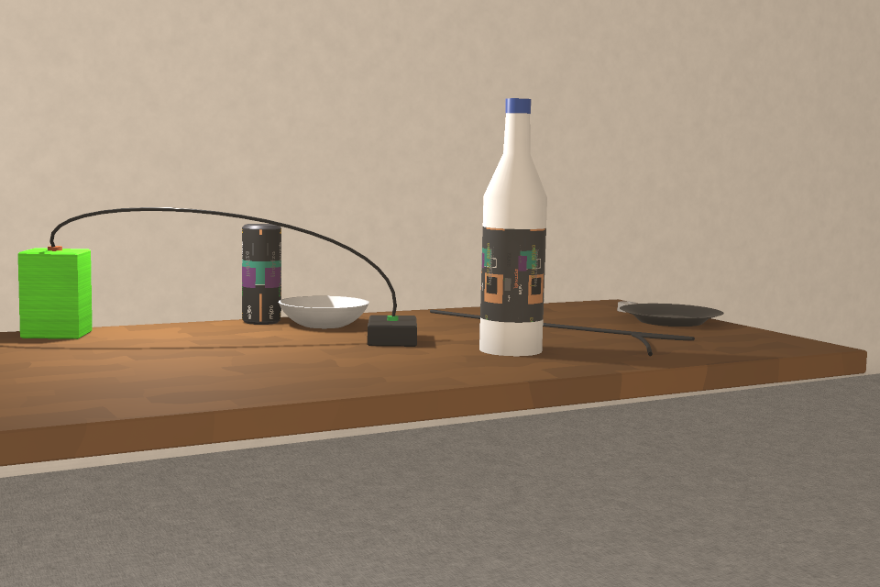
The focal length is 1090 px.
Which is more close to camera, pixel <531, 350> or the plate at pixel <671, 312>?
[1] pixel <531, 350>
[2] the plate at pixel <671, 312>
[1] pixel <531, 350>
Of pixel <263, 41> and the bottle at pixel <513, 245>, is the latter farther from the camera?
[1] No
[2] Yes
[1] No
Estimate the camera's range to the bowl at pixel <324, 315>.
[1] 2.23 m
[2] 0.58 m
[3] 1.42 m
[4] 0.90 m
[3] 1.42 m
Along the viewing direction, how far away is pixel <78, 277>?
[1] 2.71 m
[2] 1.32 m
[2] 1.32 m
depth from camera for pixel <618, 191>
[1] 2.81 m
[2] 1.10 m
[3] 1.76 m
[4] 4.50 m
[4] 4.50 m
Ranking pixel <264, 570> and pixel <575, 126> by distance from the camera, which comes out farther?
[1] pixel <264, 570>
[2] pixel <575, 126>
[2] pixel <575, 126>
